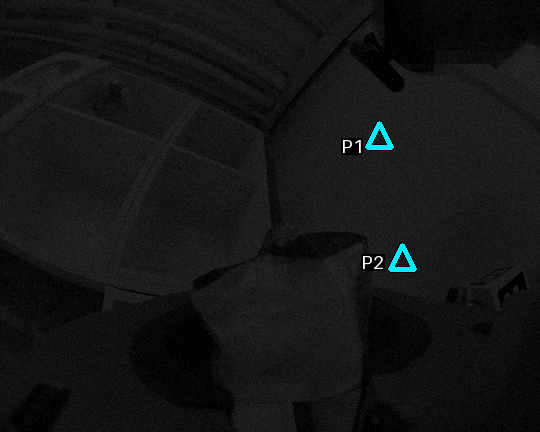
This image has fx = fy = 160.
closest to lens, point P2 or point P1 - Point P2
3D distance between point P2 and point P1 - 49.0cm
